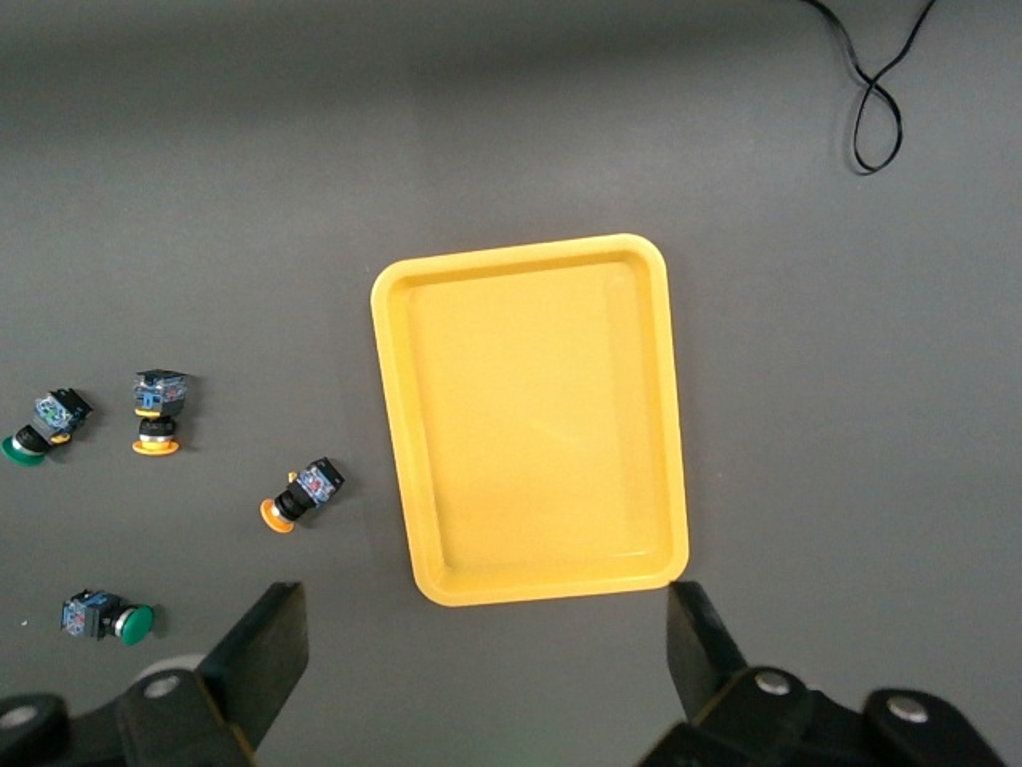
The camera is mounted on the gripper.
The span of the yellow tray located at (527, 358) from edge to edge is 26.5 centimeters.
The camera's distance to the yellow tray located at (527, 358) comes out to 58.8 centimeters.
